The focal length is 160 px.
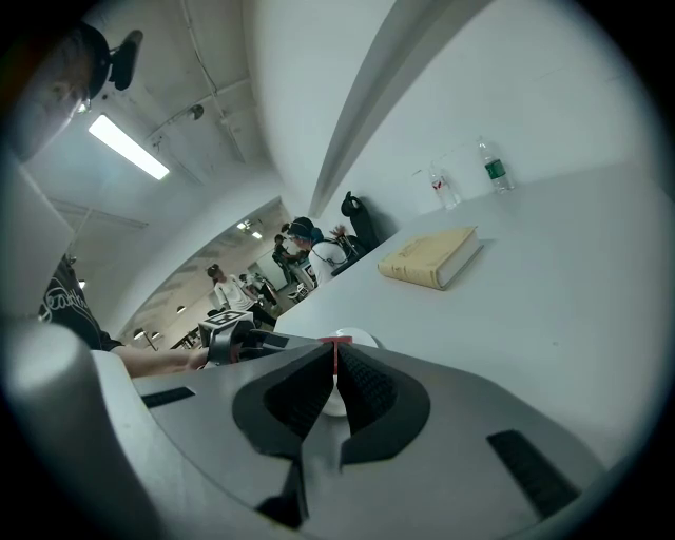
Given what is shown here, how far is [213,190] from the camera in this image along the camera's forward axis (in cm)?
228.9

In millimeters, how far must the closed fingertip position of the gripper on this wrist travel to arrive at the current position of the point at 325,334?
258

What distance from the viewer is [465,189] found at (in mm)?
544

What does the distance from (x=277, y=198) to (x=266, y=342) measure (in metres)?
3.061

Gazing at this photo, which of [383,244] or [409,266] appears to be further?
[383,244]

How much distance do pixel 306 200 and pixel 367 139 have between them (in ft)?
4.881

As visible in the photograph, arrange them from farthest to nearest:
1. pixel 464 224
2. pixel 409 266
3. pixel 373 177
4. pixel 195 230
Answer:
1. pixel 195 230
2. pixel 373 177
3. pixel 464 224
4. pixel 409 266

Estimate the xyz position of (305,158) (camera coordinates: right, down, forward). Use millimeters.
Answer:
(-309, -1051, 1352)

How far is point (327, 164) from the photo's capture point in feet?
3.905

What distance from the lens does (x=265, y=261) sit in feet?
13.732

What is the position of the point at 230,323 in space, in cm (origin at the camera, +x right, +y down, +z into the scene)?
(-13.6, 7.1, 17.5)

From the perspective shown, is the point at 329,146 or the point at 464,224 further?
the point at 329,146

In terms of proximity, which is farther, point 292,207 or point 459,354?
point 292,207

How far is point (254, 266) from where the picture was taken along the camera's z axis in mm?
4115

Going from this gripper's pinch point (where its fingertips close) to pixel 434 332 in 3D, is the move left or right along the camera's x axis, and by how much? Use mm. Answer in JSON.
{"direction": "right", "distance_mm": 132}

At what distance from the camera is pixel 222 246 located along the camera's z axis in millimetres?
3816

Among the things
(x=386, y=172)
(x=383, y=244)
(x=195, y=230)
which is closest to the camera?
(x=383, y=244)

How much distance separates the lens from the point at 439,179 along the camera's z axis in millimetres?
583

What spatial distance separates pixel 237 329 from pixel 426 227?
27.06 inches

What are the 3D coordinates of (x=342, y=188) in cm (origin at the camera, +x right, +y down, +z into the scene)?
(4.8, -77.7, 146.7)

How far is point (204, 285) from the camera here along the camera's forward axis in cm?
375.2

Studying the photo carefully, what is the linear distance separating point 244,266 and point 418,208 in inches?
173.70

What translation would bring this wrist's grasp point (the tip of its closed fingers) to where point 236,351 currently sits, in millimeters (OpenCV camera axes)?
(-107, 43, 45)

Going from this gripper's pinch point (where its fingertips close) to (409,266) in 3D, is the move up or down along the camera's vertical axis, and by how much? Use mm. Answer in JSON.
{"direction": "up", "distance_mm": 56}

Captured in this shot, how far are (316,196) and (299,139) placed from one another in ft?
2.435

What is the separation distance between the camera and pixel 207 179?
222.8 cm

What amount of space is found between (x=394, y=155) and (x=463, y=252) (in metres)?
0.788
